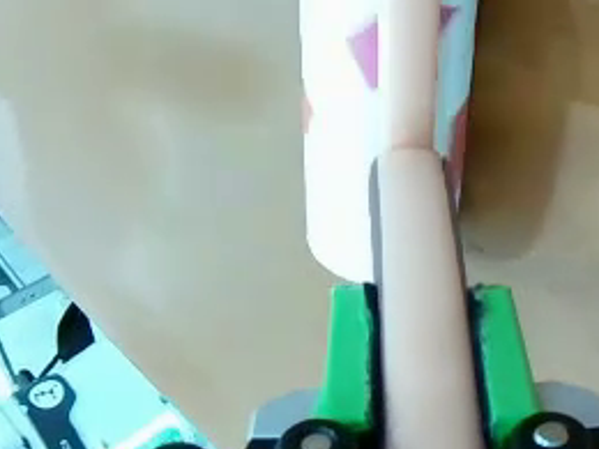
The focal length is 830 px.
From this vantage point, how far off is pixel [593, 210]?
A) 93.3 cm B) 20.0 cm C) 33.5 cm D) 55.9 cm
B
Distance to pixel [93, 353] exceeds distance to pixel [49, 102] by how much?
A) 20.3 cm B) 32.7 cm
B
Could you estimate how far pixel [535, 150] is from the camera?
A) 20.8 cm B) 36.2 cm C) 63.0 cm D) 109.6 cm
A
